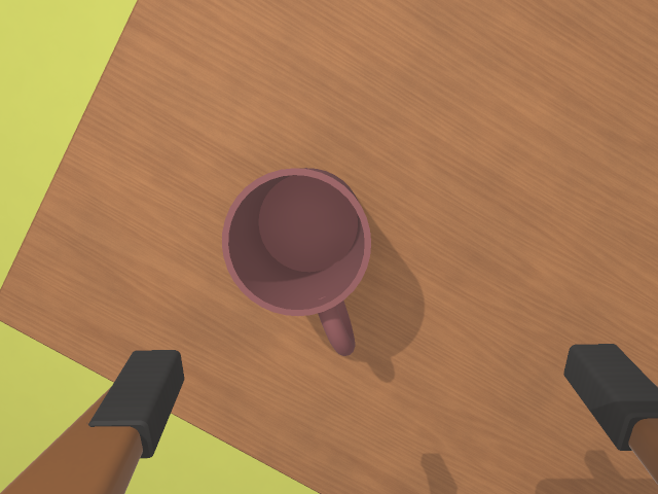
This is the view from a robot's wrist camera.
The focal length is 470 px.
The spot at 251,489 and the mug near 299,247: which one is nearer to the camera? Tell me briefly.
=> Looks like the mug near 299,247.
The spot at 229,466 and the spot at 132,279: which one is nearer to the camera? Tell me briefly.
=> Looks like the spot at 132,279.
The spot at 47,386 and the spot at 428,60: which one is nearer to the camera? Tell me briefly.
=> Looks like the spot at 428,60.
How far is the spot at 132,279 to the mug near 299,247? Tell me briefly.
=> Looks like 11.2 cm.
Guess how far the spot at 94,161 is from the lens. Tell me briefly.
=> Around 29.6 cm.
